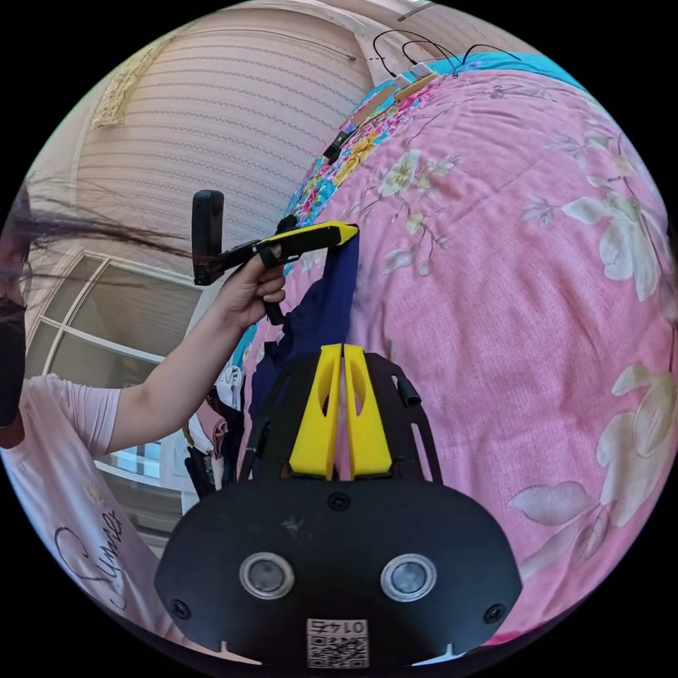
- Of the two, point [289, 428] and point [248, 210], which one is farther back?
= point [248, 210]
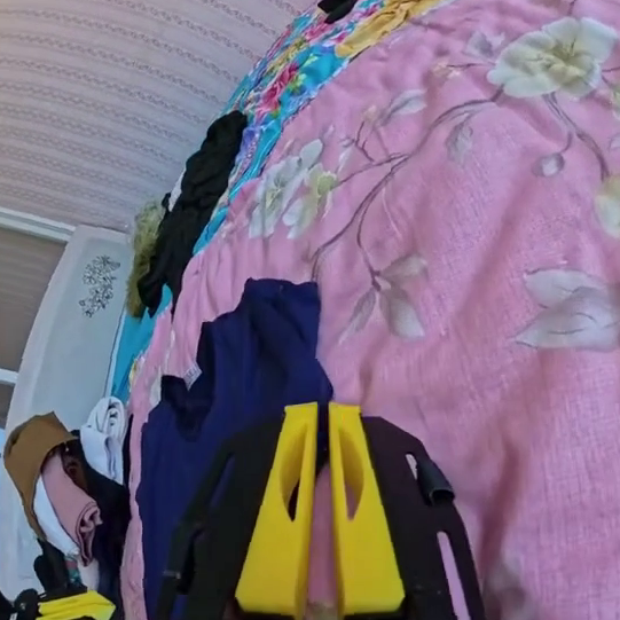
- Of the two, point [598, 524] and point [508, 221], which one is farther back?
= point [508, 221]
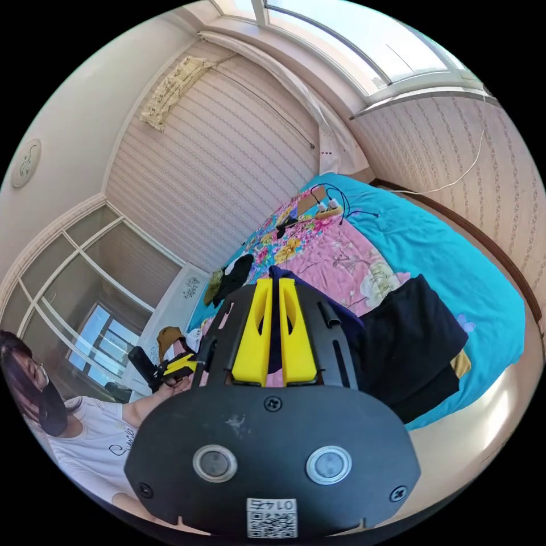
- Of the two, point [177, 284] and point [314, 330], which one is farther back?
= point [177, 284]
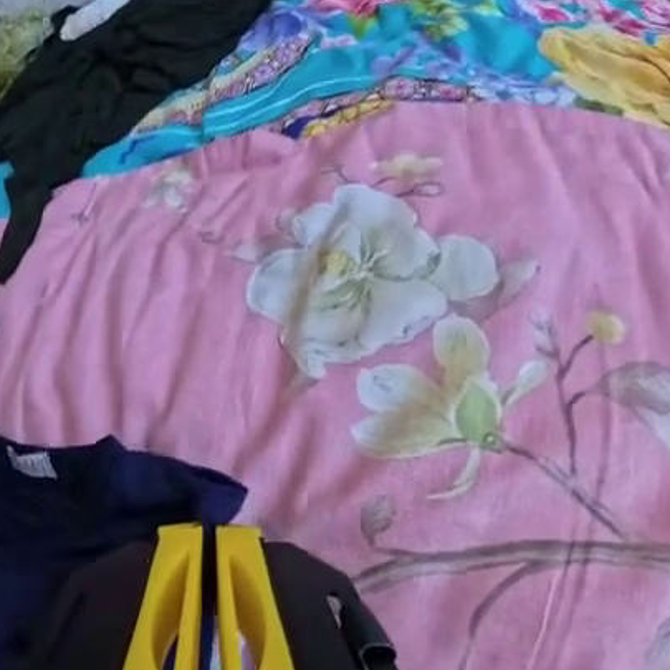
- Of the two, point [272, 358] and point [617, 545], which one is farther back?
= point [272, 358]
